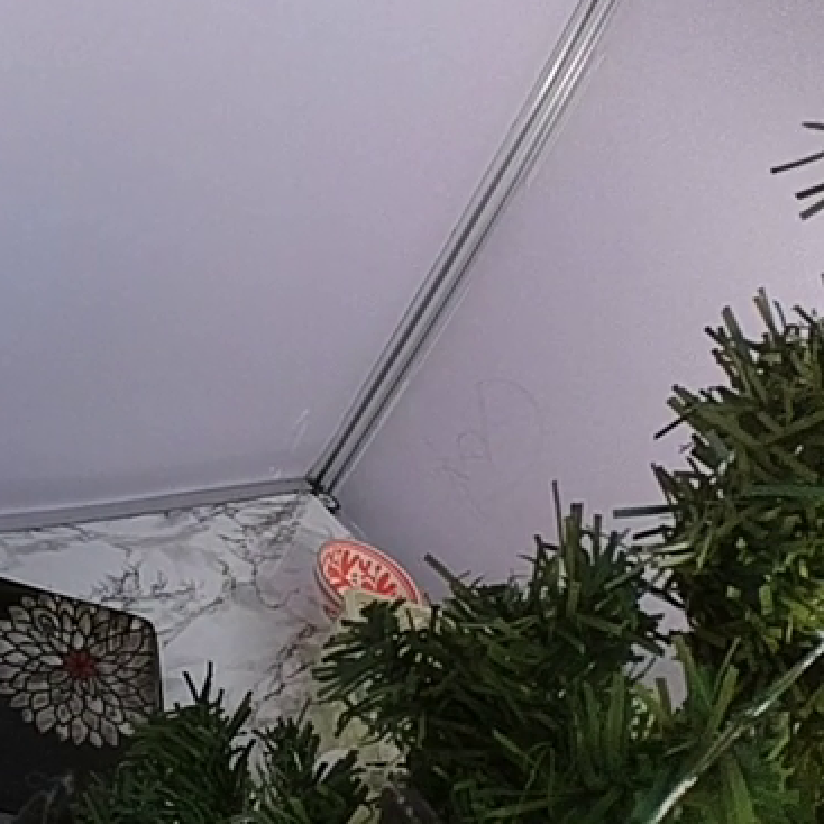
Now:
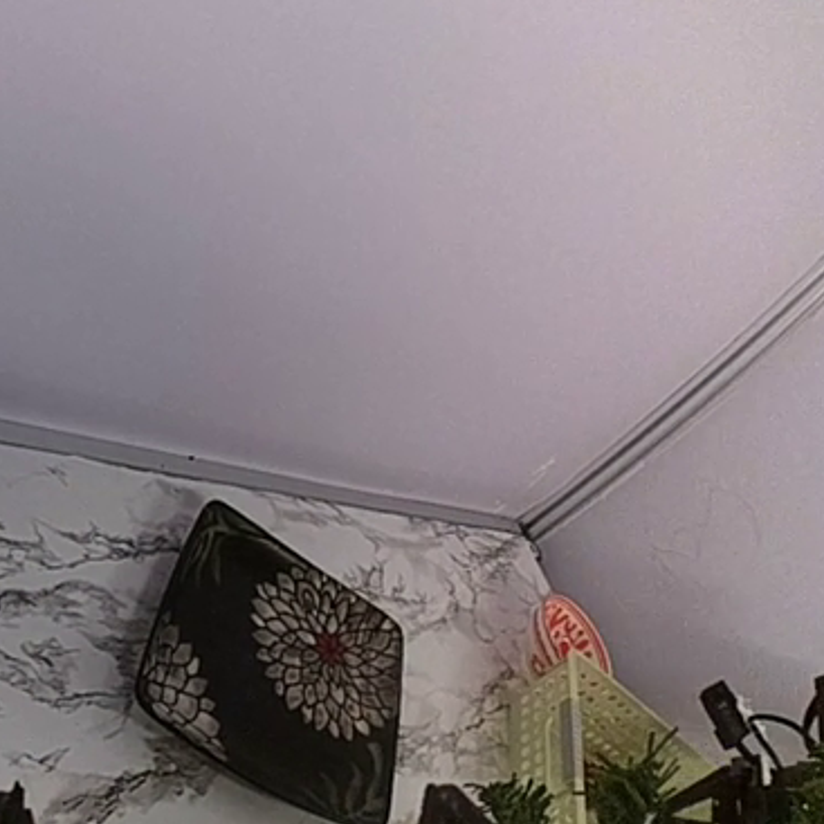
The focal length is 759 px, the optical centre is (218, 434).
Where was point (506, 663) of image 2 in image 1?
[304, 621]
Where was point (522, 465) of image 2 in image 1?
[275, 426]
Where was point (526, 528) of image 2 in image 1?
[317, 482]
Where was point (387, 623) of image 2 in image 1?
[135, 622]
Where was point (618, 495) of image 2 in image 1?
[393, 420]
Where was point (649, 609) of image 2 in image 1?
[460, 520]
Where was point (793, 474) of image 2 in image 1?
[554, 341]
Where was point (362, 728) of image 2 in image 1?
[126, 730]
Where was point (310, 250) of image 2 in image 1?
out of view
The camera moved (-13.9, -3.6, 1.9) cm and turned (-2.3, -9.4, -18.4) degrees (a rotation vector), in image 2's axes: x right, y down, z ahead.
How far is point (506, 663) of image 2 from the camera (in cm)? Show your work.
Match in image 1: (304, 621)
Lens distortion: too large to triangulate
Depth ≈ 67.5 cm
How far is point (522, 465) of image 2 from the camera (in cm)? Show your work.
Match in image 1: (275, 426)
Lens distortion: too large to triangulate
Depth ≈ 82.3 cm
